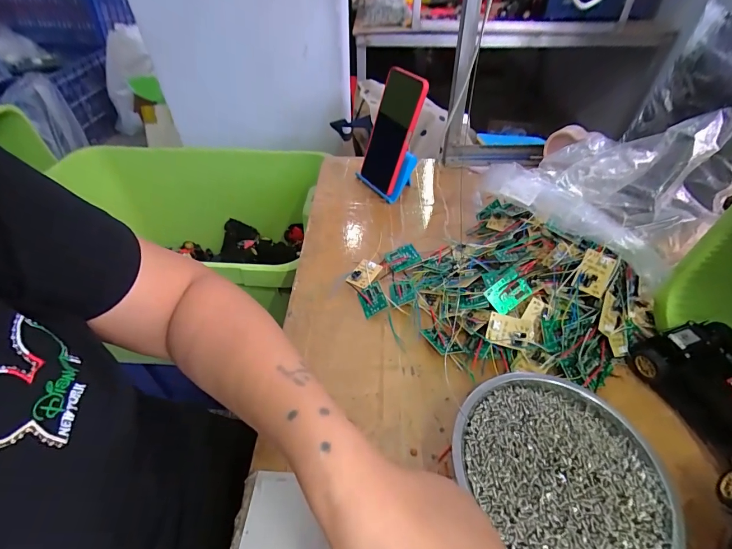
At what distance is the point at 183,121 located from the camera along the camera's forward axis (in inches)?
46.43

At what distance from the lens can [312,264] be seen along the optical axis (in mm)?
470

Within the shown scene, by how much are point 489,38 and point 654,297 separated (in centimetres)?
133.5

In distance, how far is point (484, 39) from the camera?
1347mm

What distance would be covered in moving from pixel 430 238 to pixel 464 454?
0.303 metres

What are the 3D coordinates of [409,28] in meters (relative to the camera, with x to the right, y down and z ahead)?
(0.164, -0.935, 1.388)

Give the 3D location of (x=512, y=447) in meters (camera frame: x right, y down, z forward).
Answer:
(0.106, 0.126, 0.265)

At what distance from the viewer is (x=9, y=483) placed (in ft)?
0.519

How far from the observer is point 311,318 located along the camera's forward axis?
0.407 metres

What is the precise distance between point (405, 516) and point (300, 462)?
0.184 feet

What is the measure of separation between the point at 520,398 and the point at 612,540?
3.83 inches

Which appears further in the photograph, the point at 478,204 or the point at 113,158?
the point at 113,158

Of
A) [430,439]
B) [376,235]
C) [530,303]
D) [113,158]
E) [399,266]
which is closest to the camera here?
[430,439]

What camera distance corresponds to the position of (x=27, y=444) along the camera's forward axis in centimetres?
16.7

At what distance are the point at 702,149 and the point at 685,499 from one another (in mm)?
326

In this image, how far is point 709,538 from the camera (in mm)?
262

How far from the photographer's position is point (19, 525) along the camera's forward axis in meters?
0.158

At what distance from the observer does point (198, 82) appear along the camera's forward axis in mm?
1001

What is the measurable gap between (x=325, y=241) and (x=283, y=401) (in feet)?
1.065

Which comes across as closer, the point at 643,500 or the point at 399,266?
the point at 643,500

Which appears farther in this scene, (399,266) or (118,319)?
(399,266)

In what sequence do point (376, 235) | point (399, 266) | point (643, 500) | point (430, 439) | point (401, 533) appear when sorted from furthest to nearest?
1. point (376, 235)
2. point (399, 266)
3. point (430, 439)
4. point (643, 500)
5. point (401, 533)

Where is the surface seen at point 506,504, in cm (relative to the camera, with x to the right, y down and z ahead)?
(9.4, 15.3, 24.2)
